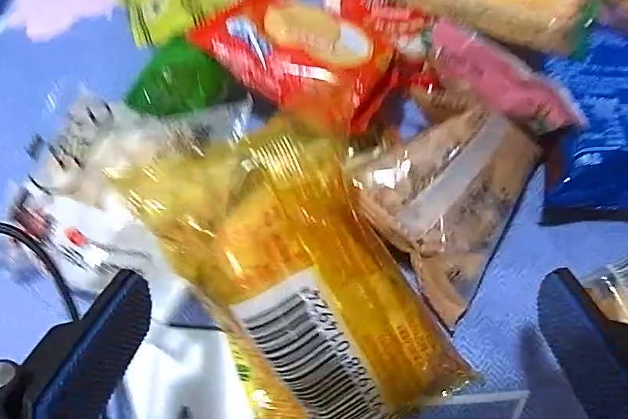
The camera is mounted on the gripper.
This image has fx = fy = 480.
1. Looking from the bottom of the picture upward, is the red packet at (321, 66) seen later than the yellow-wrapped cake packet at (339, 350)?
yes
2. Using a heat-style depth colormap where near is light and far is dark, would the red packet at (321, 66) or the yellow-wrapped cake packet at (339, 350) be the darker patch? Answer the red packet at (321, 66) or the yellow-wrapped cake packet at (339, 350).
the red packet
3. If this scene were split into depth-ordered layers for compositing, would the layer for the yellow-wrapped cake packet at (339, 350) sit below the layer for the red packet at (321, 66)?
no
